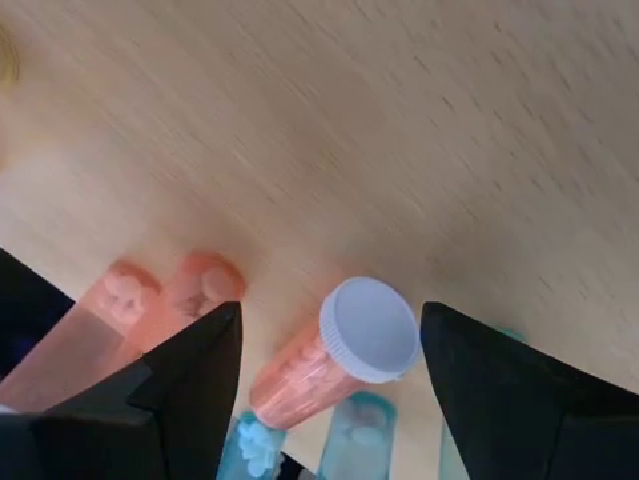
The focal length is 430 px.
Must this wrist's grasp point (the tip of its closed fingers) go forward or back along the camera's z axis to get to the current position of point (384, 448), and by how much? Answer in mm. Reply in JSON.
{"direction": "forward", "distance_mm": 30}

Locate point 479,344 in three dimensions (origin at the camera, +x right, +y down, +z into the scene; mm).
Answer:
(28, 19, 78)

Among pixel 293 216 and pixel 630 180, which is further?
pixel 293 216

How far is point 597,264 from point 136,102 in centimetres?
10.8

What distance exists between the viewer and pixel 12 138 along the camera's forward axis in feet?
0.403

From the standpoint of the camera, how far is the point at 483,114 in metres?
0.078

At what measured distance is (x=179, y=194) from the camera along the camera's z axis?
11.6cm

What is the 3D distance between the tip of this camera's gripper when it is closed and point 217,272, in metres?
0.040

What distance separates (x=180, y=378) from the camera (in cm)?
6.4

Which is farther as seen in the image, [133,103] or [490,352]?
[133,103]

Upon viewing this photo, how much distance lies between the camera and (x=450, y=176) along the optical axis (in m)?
0.087

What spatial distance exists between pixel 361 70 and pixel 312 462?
178 millimetres

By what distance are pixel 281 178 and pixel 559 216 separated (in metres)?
0.059

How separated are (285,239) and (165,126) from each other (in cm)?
4.1

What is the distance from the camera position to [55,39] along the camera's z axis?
0.318 feet

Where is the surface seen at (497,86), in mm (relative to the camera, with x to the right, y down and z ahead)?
(30, -26, 75)

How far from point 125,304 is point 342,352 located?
80 mm

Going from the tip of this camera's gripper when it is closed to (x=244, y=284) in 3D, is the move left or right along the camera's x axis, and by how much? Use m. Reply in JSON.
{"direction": "left", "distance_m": 0.029}

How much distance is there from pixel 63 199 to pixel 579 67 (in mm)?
140

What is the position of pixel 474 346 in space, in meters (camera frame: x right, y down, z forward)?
(0.028, 0.019, 0.078)

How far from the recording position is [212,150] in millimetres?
103

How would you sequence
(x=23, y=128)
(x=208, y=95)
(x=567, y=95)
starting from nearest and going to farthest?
(x=567, y=95), (x=208, y=95), (x=23, y=128)

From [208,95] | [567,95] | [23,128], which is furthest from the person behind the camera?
[23,128]

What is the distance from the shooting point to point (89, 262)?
15.3 cm

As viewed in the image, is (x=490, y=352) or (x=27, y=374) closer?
(x=490, y=352)

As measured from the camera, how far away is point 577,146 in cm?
7.6

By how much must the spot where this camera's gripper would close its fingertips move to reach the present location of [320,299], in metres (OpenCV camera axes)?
(-0.005, -0.003, 0.017)
